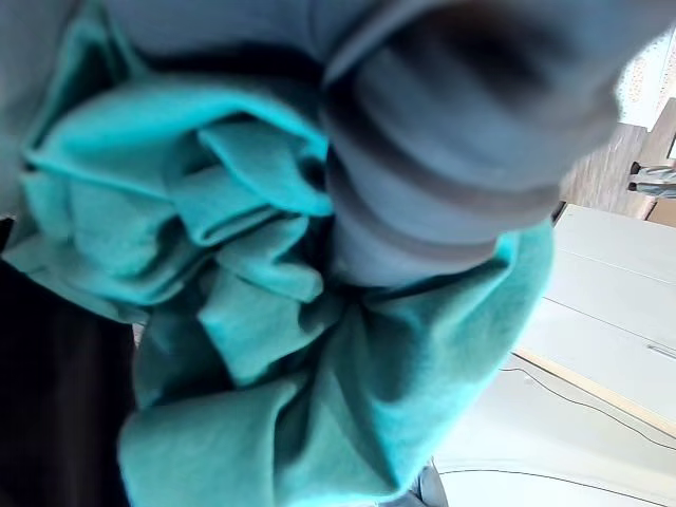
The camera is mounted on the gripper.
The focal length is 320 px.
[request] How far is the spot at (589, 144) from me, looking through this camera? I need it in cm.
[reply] 6.1 centimetres
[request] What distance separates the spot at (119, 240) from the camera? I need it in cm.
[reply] 8.0 centimetres
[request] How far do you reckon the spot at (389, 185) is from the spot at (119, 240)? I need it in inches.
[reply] 2.7 inches
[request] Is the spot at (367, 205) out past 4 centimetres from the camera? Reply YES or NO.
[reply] YES
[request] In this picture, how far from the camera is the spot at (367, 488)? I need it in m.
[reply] 0.083 metres
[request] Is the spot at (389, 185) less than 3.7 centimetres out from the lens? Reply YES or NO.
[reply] NO
